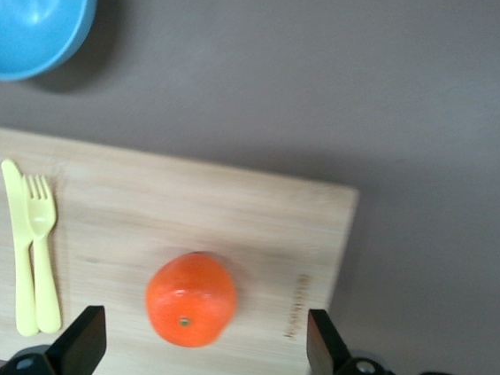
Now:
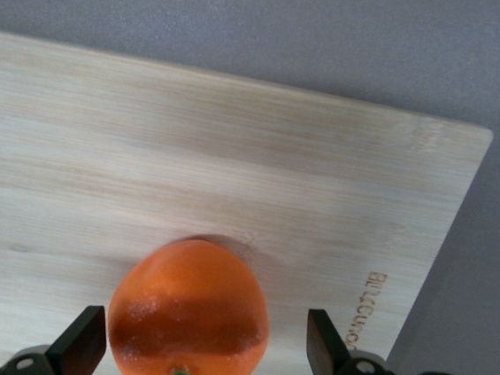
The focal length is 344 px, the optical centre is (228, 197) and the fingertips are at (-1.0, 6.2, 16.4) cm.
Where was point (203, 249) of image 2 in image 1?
[198, 258]
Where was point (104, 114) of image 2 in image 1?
[146, 184]
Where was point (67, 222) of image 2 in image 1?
[121, 244]
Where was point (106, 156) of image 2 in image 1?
[145, 206]
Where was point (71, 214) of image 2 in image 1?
[123, 240]
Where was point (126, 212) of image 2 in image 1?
[155, 238]
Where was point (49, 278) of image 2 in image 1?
[107, 279]
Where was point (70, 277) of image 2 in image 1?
[120, 279]
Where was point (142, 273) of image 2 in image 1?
[164, 270]
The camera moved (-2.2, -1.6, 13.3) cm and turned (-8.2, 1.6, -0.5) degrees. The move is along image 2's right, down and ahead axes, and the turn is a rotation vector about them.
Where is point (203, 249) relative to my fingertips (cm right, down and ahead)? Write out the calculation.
Same point in image 1: (198, 258)
Lens distortion: small
Without the rotation = (198, 258) rotated by (8.2, -1.6, 0.5) degrees = (188, 208)
Disparity in y = 208 - 249 = -41 px
Pixels from centre = 208 - 197 = 11 px
Depth = (focal length * move down - pixels from centre * move ahead) / disparity = (344 * (-1.6) - 11 * 13.3) / (-41) = (-550.4 - 146.3) / (-41) = -696.7 / (-41) = 17.0 cm
Right of the camera = (x - centre x) * depth / focal length = (203 - 228) * 17.0 / 344 = -1.2 cm
Down from the camera = (y - centre y) * depth / focal length = (249 - 197) * 17.0 / 344 = 2.6 cm
From the fingertips = (right, down, depth) - fingertips = (-1.2, 2.6, 17.0) - (-1.0, 6.2, 16.4) = (-0.2, -3.6, 0.6) cm
If I closed now, would that point be between the fingertips? no
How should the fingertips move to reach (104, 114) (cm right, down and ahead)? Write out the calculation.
Same point in image 1: (146, 184)
Lens distortion: small
Without the rotation = (146, 184) rotated by (8.2, -1.6, 0.5) degrees = (135, 133)
Disparity in x = 135 - 104 = 31 px
Pixels from centre = 135 - 228 = -93 px
Depth = (focal length * move right - pixels from centre * move ahead) / disparity = (344 * (-2.2) - (-93) * 13.3) / 31 = (-756.8 - (-1236.9)) / 31 = 480.1 / 31 = 15.5 cm
Right of the camera = (x - centre x) * depth / focal length = (104 - 228) * 15.5 / 344 = -5.6 cm
Down from the camera = (y - centre y) * depth / focal length = (114 - 197) * 15.5 / 344 = -3.7 cm
From the fingertips = (right, down, depth) - fingertips = (-5.6, -3.7, 15.5) - (-1.0, 6.2, 16.4) = (-4.6, -9.9, -0.9) cm
If I closed now, would that point be between the fingertips? no
